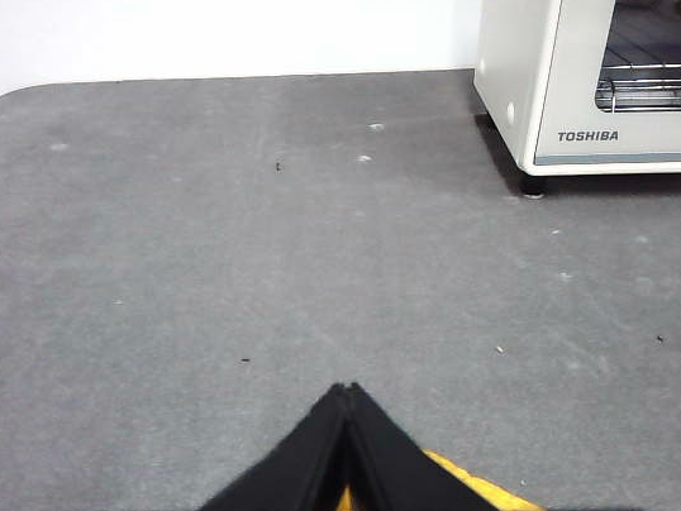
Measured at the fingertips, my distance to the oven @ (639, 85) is 36.1 centimetres.
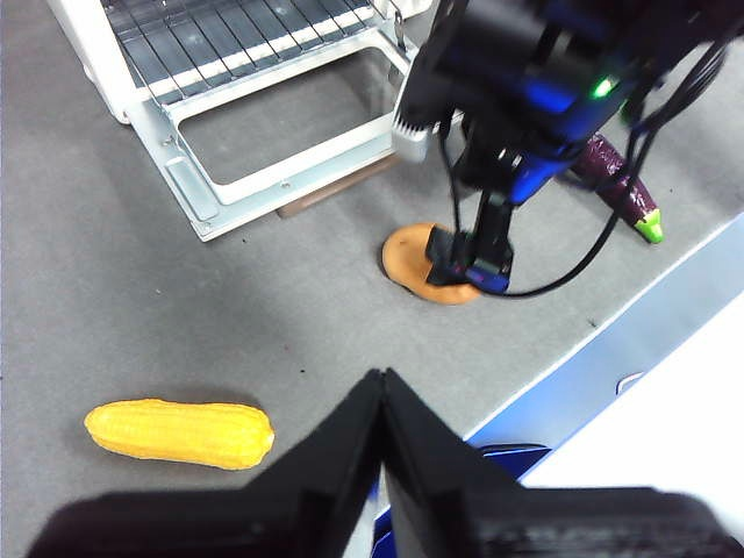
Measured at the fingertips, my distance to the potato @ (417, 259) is 34.7 centimetres.
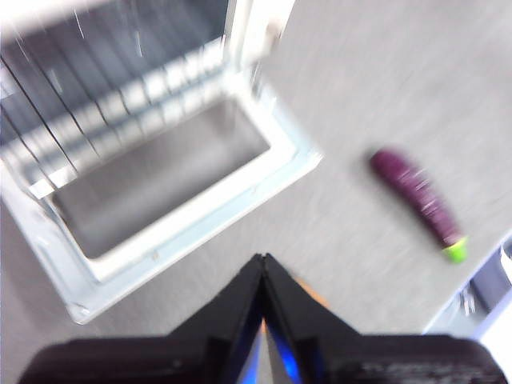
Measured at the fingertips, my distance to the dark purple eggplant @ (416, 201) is 38.4 centimetres.
